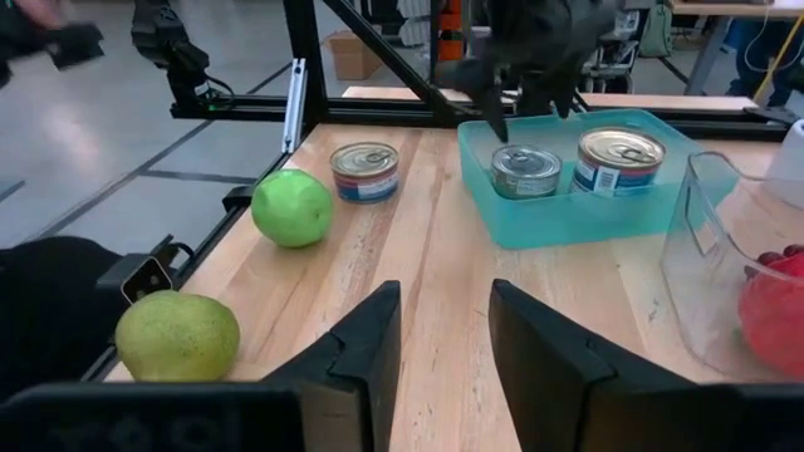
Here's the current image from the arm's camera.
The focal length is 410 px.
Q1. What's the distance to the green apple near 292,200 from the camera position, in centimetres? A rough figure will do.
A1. 40 cm

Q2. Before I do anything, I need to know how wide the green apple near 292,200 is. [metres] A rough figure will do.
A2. 0.08 m

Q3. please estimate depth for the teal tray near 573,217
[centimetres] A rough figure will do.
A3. 41 cm

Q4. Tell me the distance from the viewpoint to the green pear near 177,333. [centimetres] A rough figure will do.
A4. 27 cm

